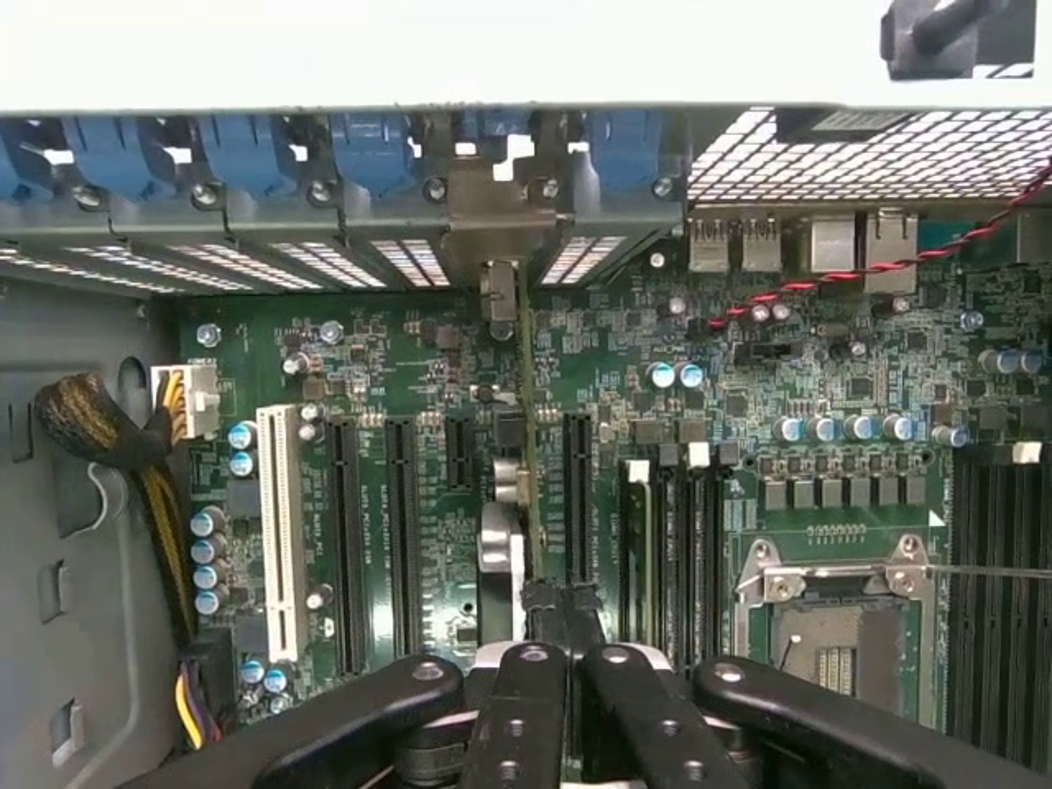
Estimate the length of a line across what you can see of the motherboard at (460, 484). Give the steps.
Real size ≈ 27.4 cm
Opposite edges: (192, 486), (953, 482)
Size in pixels = √((953 − 192)² + (486 − 482)²) = 761 px
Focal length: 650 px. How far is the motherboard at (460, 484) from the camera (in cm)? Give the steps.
Depth = focal length × real size ÷ size in pixels = 650 × 27.4 ÷ 761 = 23.4 cm
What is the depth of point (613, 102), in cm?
7.6
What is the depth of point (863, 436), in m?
0.227
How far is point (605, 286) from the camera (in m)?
0.227
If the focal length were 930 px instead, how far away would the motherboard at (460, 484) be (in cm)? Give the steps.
Depth = focal length × real size ÷ size in pixels = 930 × 27.4 ÷ 761 = 33.5 cm
